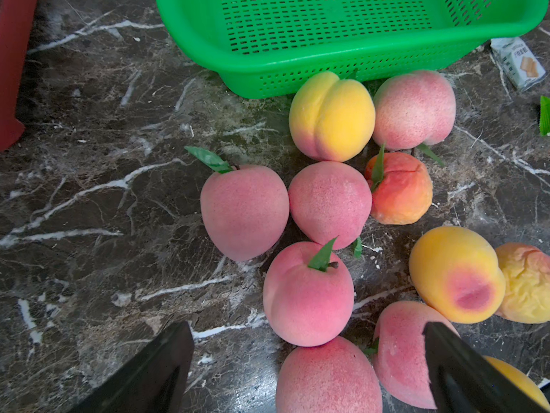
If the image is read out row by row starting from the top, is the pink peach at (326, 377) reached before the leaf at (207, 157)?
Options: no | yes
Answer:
no
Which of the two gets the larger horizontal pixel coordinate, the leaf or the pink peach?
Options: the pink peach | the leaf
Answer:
the pink peach
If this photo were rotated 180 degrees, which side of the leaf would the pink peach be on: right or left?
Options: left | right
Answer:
left
